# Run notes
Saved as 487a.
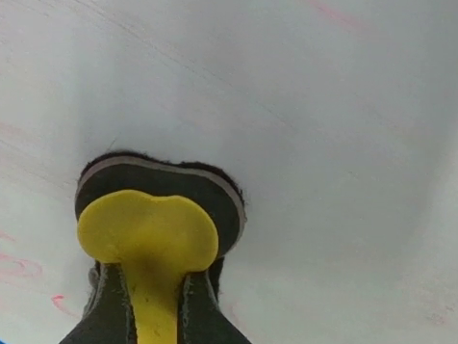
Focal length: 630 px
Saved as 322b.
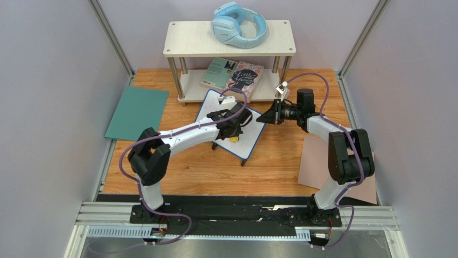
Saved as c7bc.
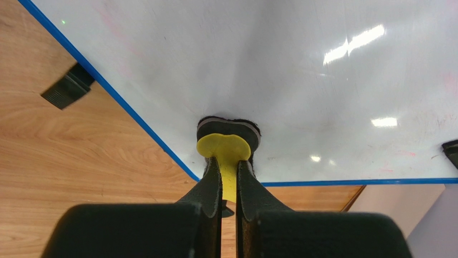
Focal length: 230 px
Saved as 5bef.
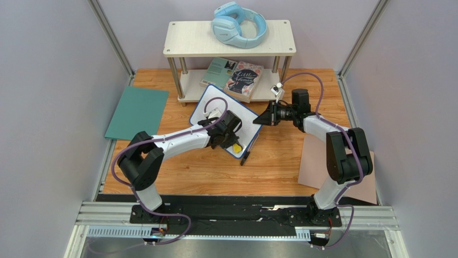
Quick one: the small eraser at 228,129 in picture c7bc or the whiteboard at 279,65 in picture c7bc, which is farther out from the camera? The small eraser is farther.
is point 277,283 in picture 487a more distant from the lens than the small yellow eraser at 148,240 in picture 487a Yes
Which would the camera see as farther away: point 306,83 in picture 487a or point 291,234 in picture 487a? Point 291,234 in picture 487a is more distant.
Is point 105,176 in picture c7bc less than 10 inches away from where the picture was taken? Yes
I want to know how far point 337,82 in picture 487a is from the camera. Looks like 5.1 inches.
